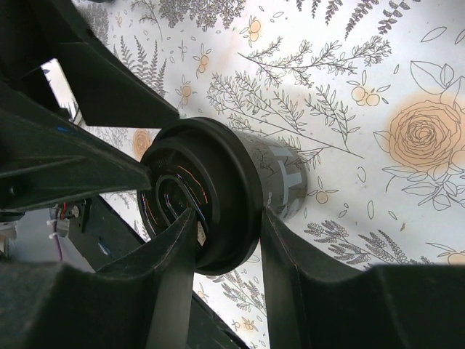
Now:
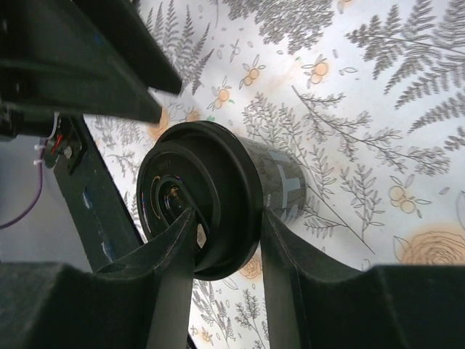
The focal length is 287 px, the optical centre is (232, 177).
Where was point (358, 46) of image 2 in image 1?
out of view
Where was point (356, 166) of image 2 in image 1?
[315, 89]
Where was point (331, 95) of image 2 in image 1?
[271, 43]
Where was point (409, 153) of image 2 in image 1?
[353, 54]
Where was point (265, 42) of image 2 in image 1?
[204, 30]
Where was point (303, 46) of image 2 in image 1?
[234, 17]
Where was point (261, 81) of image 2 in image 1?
[212, 62]
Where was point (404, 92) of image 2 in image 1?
[328, 7]
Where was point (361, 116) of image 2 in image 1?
[302, 46]
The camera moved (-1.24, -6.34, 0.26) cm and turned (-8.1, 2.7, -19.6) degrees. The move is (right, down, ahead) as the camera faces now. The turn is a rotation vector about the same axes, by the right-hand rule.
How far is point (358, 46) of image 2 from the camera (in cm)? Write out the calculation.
Same point in image 1: out of view, so can't triangulate
Depth by eye ~ 20.0 cm
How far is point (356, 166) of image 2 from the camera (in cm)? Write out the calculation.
Same point in image 1: (315, 89)
Lens distortion: small
Corrected for the turn = (315, 89) rotated by (8.1, -2.7, 19.6) degrees = (337, 77)
Shift in y = 77 - 166 = -89 px
Pixels from centre = 77 - 177 = -100 px
Depth = (focal length * move down - pixels from centre * move ahead) / shift = (287 * (-6.34) - (-100) * 0.26) / (-89) = (-1819.58 - (-26)) / (-89) = -1793.58 / (-89) = 20.2 cm
